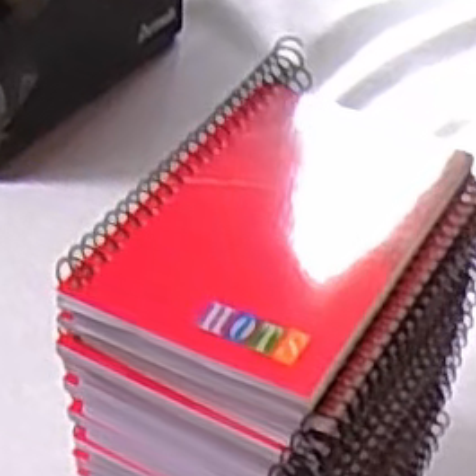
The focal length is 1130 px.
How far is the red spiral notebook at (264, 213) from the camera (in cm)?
35.7
